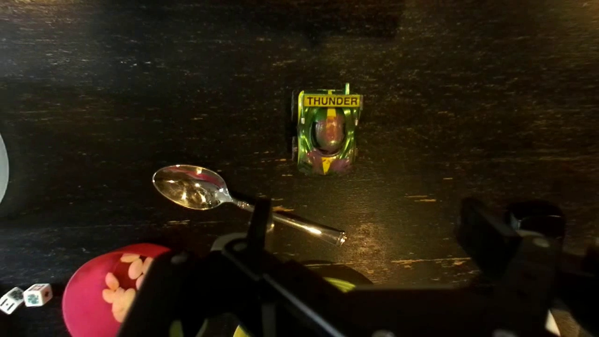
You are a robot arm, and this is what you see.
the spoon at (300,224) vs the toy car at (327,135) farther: The spoon
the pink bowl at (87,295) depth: 0.341 m
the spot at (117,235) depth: 0.346 m
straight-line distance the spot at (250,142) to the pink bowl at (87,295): 0.223 m
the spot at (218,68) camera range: 0.316 m
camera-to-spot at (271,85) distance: 0.321 m
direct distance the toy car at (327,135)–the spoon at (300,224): 0.107 m
